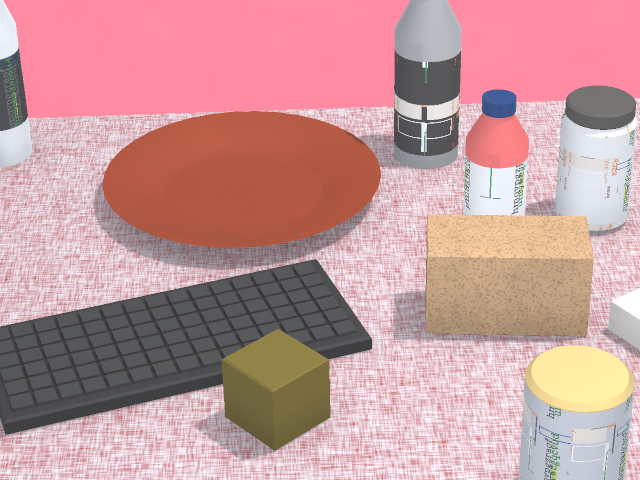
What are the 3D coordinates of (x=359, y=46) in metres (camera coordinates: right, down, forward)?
(0.043, -0.211, 1.702)

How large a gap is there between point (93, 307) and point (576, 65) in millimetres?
677

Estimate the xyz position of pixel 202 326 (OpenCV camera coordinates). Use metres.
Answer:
(-0.096, 0.071, 1.278)

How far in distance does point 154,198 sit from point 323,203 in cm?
16.1

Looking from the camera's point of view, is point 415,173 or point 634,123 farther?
point 415,173

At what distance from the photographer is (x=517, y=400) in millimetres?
1214

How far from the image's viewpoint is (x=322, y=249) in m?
1.408

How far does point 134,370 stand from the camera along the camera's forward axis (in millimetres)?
1228

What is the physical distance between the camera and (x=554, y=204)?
146.9cm

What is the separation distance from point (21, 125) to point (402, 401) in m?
0.543

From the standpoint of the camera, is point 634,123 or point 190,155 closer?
point 634,123

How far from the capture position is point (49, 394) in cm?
120.4

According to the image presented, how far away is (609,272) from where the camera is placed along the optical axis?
136.7 cm

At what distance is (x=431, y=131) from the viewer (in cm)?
150.9

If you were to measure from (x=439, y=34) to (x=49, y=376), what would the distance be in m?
0.501

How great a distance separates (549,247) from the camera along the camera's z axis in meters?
1.259

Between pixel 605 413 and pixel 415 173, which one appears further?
pixel 415 173
